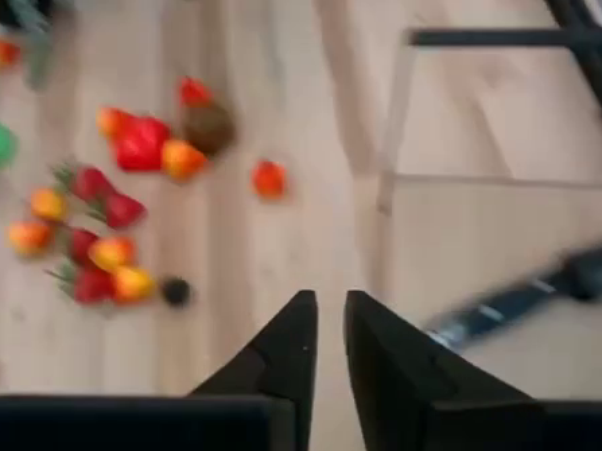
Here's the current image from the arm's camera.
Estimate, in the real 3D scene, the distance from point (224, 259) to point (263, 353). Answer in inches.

12.0 inches.

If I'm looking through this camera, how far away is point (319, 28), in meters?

0.465 meters.

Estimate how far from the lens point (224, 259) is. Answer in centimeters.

36.9 centimeters.

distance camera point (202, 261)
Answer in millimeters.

369 millimeters.

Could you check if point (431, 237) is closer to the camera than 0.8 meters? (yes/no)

Yes.

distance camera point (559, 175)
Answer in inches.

14.6 inches.

